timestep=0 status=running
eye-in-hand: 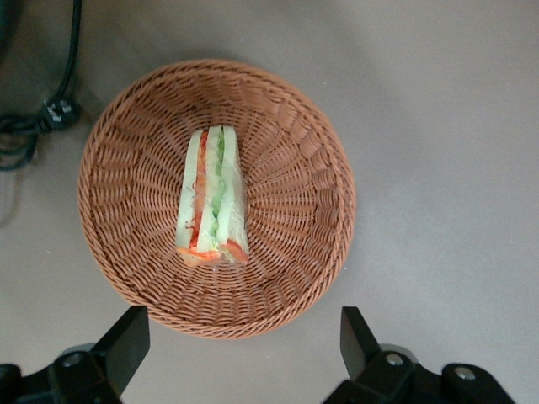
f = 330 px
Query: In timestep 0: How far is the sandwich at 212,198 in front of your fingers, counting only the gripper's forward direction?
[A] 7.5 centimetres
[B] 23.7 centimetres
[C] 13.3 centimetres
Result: [C] 13.3 centimetres
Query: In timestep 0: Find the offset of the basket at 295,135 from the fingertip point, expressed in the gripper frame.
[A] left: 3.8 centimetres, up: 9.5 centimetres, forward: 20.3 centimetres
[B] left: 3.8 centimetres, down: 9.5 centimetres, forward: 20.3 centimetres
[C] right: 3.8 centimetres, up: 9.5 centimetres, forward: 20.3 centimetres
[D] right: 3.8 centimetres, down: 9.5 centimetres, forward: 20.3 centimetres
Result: [C] right: 3.8 centimetres, up: 9.5 centimetres, forward: 20.3 centimetres
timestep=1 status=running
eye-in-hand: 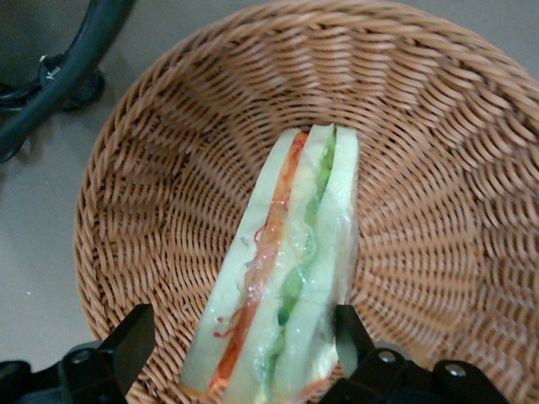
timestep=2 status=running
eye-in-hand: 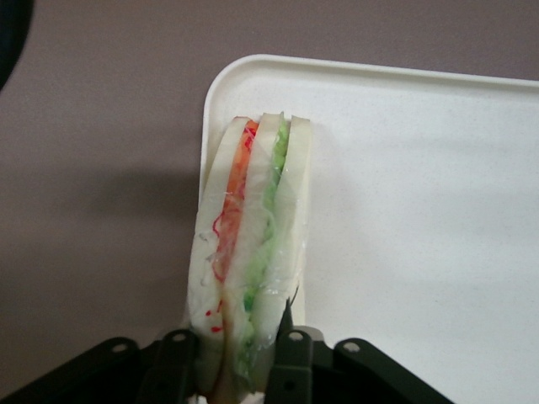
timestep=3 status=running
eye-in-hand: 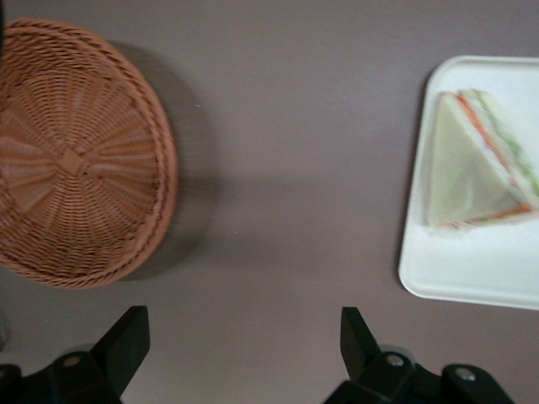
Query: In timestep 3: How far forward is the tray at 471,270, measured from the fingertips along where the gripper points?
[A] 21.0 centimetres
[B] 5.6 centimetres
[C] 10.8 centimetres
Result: [A] 21.0 centimetres
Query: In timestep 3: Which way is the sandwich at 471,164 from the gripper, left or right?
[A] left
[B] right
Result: [B] right
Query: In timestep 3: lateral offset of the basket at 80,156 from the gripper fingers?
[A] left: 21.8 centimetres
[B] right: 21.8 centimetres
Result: [A] left: 21.8 centimetres
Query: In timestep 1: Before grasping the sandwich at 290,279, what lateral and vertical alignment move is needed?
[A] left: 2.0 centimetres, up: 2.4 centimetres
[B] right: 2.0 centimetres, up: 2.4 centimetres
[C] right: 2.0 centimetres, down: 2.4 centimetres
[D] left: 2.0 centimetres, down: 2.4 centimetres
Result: [B] right: 2.0 centimetres, up: 2.4 centimetres
